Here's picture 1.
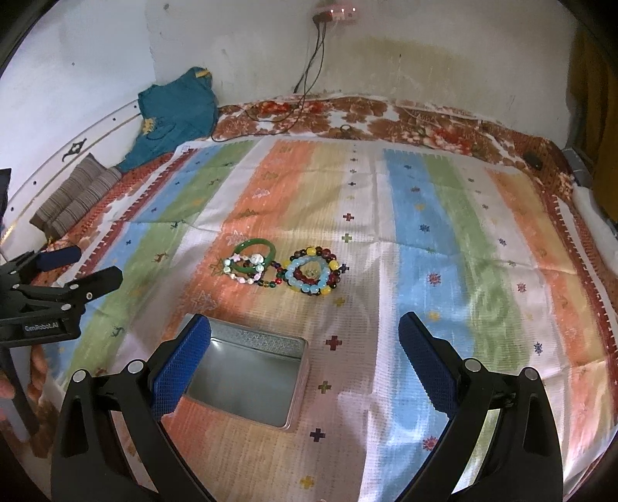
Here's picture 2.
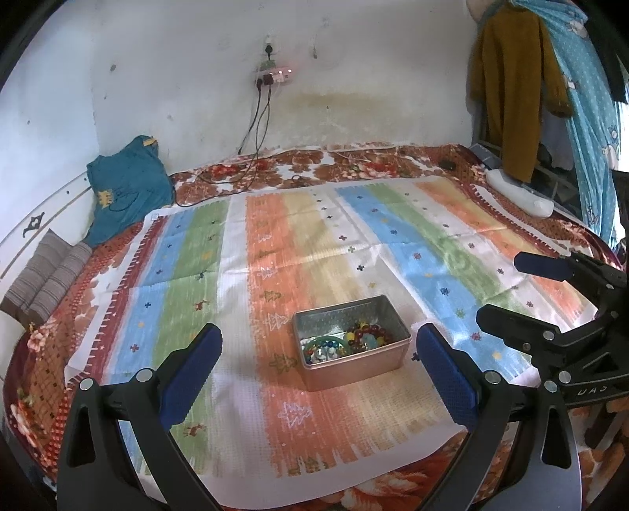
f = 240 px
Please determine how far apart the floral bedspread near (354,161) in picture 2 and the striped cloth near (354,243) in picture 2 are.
The actual distance between the floral bedspread near (354,161) in picture 2 and the striped cloth near (354,243) in picture 2 is close to 60.9 cm.
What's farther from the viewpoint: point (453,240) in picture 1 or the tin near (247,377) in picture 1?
As for point (453,240) in picture 1 and the tin near (247,377) in picture 1, the farther away is point (453,240) in picture 1.
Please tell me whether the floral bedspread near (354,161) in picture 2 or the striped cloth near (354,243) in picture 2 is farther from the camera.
Between the floral bedspread near (354,161) in picture 2 and the striped cloth near (354,243) in picture 2, the more distant from the lens is the floral bedspread.
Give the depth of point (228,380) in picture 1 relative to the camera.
The depth of point (228,380) in picture 1 is 24.2 cm.
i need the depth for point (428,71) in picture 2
The depth of point (428,71) in picture 2 is 89.9 cm.
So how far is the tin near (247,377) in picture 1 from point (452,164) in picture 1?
Point (452,164) in picture 1 lies at a distance from the tin near (247,377) in picture 1 of about 71.0 cm.
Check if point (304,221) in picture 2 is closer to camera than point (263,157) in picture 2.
yes
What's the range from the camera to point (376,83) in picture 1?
The estimated depth of point (376,83) in picture 1 from the camera is 74.6 cm.
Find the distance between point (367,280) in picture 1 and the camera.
The range from the camera to point (367,280) in picture 1 is 33.2 cm.
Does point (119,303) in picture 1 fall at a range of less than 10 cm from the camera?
no
